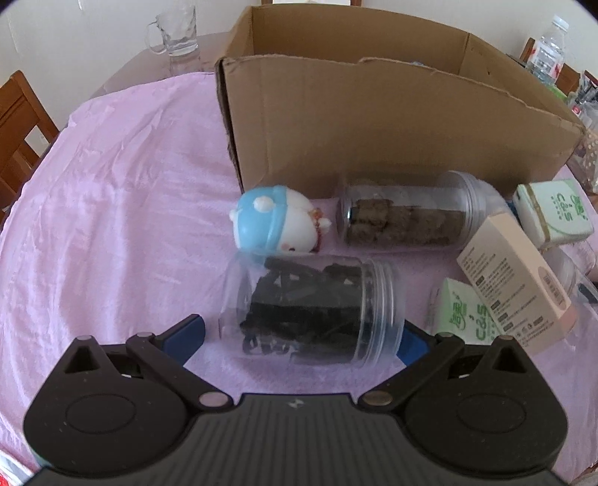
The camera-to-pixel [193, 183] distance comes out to 204 millimetres.
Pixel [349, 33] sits 247 millimetres from the camera.
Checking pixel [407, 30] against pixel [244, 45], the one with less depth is pixel [244, 45].
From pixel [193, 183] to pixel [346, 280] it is 150 millimetres.
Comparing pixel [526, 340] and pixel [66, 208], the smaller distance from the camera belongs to pixel [526, 340].
